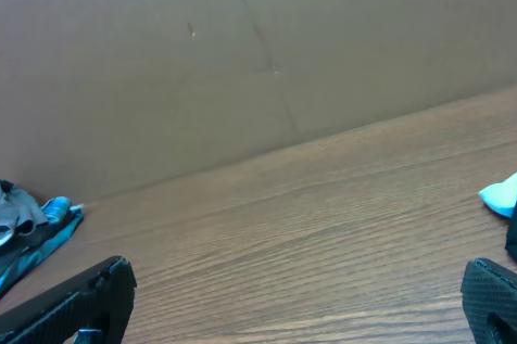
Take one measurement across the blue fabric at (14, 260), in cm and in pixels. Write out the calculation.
Actual span ≈ 5.7 cm
Endpoints: (2, 247), (26, 274)
Apparent span = √((26 - 2)² + (274 - 247)²) = 36 px
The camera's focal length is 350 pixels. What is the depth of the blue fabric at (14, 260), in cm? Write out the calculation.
Distance = focal length × actual span / apparent span = 350 × 5.7 / 36 = 55.4 cm
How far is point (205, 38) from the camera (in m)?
0.580
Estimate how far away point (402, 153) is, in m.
0.505
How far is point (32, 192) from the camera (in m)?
0.738
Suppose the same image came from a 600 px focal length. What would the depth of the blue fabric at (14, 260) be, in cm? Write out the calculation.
Distance = focal length × actual span / apparent span = 600 × 5.7 / 36 = 95.0 cm
